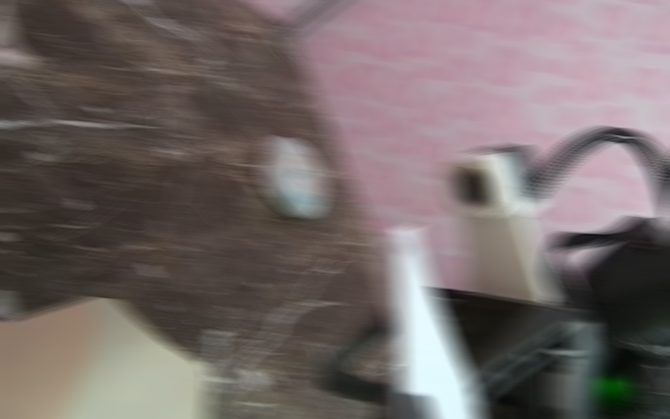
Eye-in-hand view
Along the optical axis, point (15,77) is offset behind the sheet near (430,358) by 9.0 inches.
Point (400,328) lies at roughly 4.1 inches from the camera.
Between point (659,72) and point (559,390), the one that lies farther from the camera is point (659,72).
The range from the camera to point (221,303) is 15.9 inches.
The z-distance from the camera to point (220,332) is 15.4 inches.
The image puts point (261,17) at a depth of 29.4 inches.
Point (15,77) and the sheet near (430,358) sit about 14.4 inches from each other.
